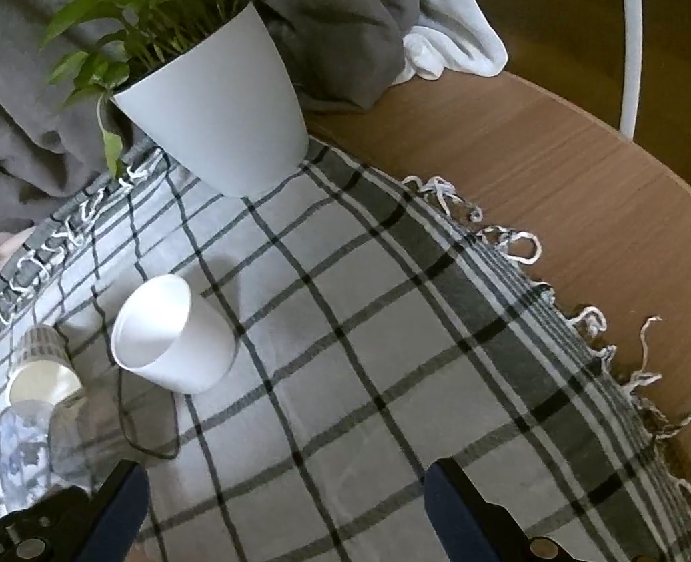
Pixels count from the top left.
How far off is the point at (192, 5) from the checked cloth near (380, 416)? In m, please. roughly 0.310 m
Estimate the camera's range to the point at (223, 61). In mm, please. roughly 254 mm
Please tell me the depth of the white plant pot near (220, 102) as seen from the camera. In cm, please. roughly 27.4 cm
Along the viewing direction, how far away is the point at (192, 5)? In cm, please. roughly 24.1 cm
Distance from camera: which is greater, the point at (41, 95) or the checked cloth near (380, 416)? the point at (41, 95)
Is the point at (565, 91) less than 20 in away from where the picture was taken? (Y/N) Y
